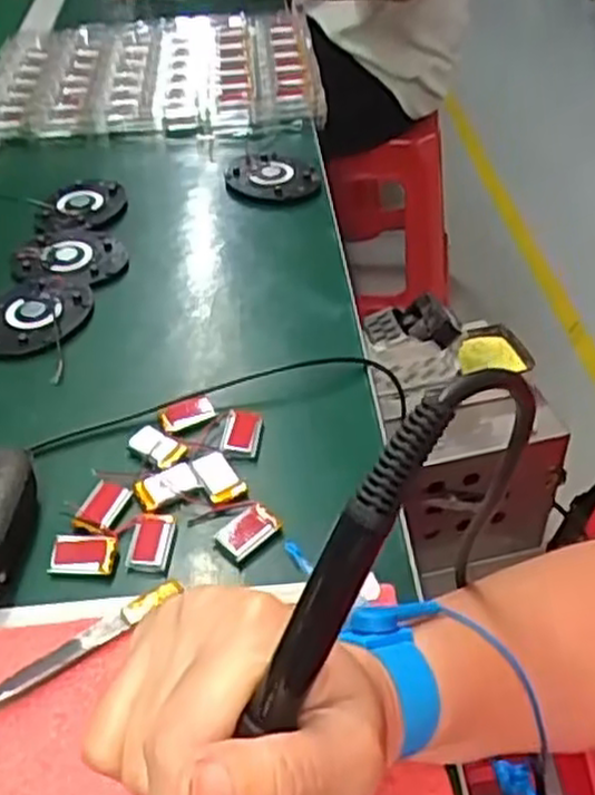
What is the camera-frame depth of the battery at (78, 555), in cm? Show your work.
Edge pixels: (50, 554), (117, 556)
Actual size parallel to the image plane: about 3.3 cm
Apparent size = sqrt((117 - 50)^2 + (556 - 554)^2) = 67 px
Focal length: about 810 px
Distance = focal length * actual size / apparent size = 810 * 3.3 / 67 = 39.9 cm
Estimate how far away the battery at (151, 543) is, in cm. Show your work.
Edge pixels: (157, 514), (144, 572)
Actual size parallel to the image plane: about 3.0 cm
Apparent size = sqrt((157 - 144)^2 + (572 - 514)^2) = 59 px
Distance = focal length * actual size / apparent size = 810 * 3.0 / 59 = 41.2 cm
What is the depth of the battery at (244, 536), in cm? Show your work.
Edge pixels: (223, 552), (270, 512)
Actual size parallel to the image plane: about 3.1 cm
Apparent size = sqrt((270 - 223)^2 + (552 - 512)^2) = 62 px
Distance = focal length * actual size / apparent size = 810 * 3.1 / 62 = 40.5 cm
